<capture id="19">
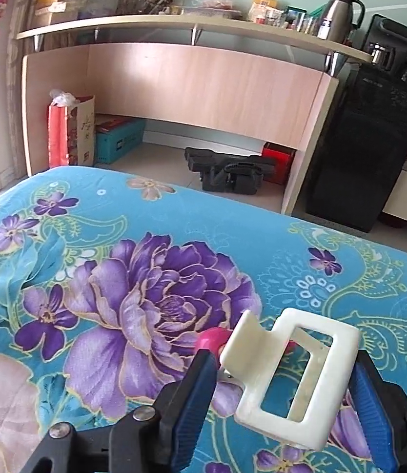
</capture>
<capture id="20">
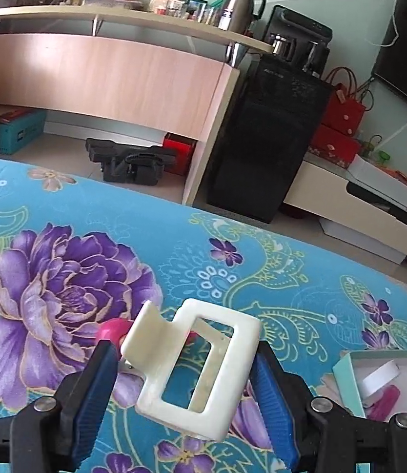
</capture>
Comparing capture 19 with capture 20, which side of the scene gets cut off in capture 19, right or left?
right
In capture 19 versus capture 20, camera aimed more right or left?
left
